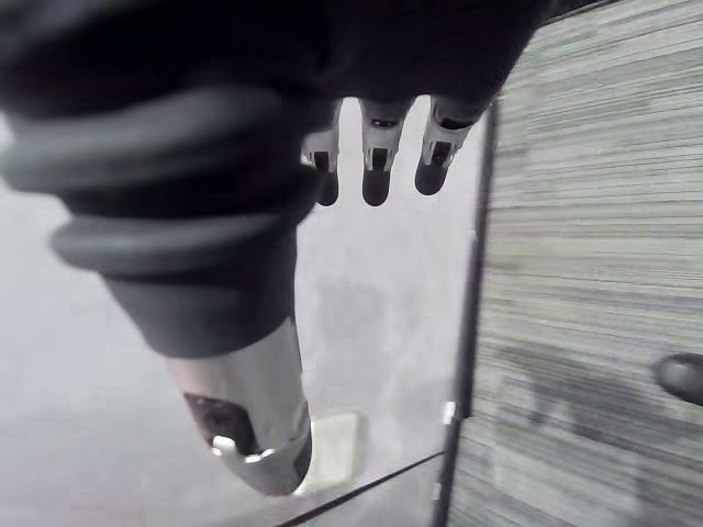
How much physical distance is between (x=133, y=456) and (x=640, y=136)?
0.779m

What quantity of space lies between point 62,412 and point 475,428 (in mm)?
595

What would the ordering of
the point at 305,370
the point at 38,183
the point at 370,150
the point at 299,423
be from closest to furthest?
the point at 38,183
the point at 299,423
the point at 370,150
the point at 305,370

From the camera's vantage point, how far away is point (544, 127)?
621 mm

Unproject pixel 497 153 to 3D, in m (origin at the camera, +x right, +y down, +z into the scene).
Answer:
(0.316, -0.245, 0.673)

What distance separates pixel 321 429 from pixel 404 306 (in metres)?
0.208

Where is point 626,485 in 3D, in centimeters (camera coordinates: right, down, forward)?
(39.7, 29.6, 44.7)

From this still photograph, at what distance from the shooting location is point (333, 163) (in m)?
0.151

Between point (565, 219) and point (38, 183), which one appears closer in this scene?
point (38, 183)

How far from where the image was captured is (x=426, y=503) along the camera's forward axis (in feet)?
1.734

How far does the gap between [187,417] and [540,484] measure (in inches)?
21.42

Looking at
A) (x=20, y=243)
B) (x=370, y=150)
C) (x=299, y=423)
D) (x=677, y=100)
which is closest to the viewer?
(x=299, y=423)

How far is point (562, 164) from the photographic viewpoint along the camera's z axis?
0.590 meters

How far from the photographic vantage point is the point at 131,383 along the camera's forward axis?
24.8 centimetres

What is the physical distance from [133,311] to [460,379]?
2.080 feet

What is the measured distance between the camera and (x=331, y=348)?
391mm

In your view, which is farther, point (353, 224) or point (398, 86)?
point (353, 224)

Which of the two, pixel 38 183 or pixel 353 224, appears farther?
pixel 353 224

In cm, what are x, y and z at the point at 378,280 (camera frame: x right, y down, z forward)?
(5.0, 0.9, 45.1)

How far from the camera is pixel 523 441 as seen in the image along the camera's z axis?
541mm

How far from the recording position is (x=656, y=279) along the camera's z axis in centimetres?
47.7

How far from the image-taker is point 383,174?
167 millimetres

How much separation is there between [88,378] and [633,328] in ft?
2.154
